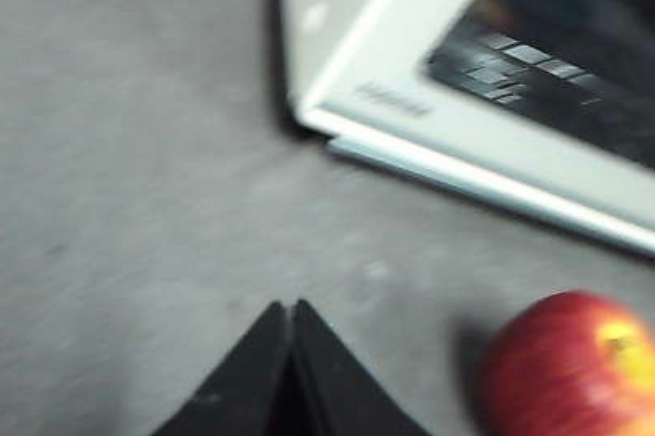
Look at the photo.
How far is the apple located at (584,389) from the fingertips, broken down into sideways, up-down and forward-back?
4.4 inches to the right, 4.6 inches down and 5.1 inches forward

